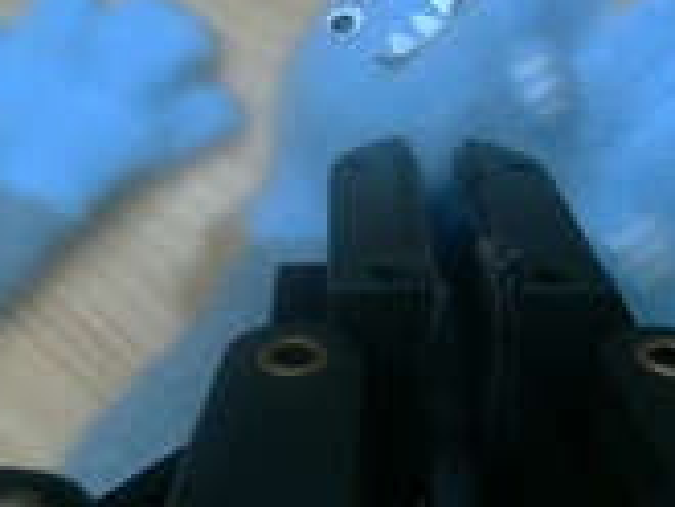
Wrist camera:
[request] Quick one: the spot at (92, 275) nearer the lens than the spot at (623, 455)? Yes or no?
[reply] No
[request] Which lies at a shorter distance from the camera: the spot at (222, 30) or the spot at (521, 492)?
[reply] The spot at (521, 492).
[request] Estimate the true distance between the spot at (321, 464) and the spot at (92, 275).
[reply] Around 159 mm, point to point.
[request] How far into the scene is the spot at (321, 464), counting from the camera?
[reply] The depth is 62 mm.
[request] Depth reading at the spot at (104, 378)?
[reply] Roughly 198 mm.
